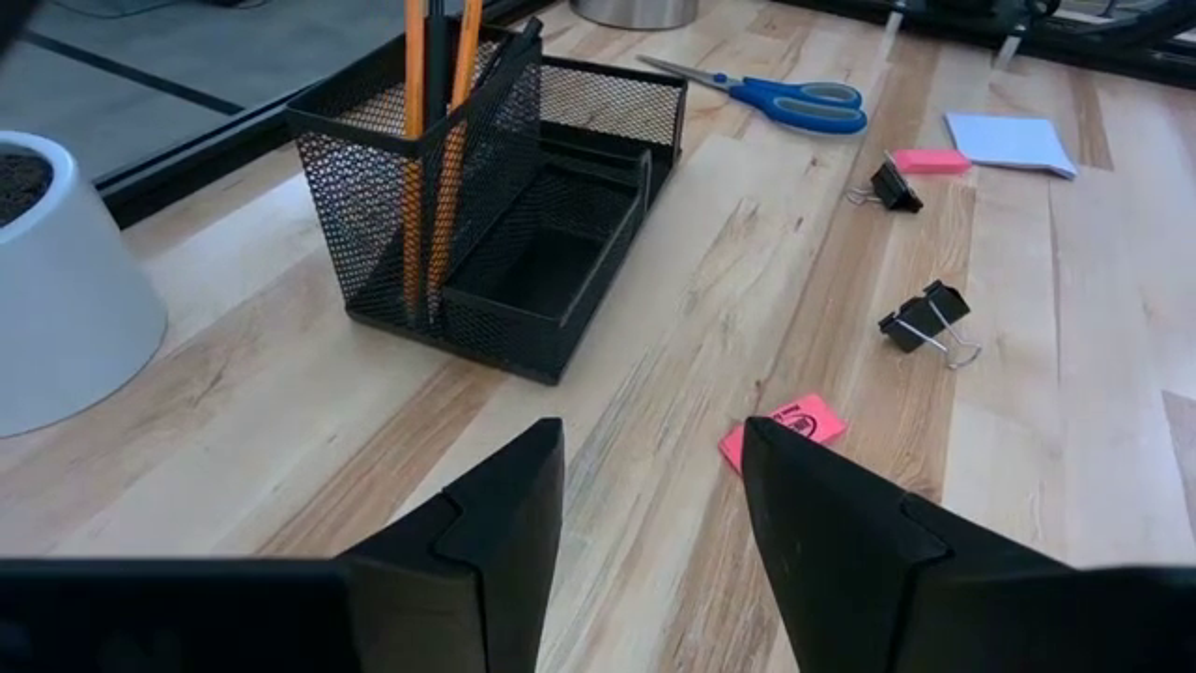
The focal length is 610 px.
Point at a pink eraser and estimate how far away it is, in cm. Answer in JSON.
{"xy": [920, 161], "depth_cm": 40.3}
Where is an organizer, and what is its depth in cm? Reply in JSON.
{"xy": [580, 105], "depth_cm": 39.0}
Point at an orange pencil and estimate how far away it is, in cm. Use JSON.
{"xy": [413, 86], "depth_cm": 24.7}
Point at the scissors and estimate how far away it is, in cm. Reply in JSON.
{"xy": [815, 105], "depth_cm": 43.6}
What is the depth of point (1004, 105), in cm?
48.5
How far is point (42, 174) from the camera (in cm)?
22.3
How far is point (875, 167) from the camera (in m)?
0.404
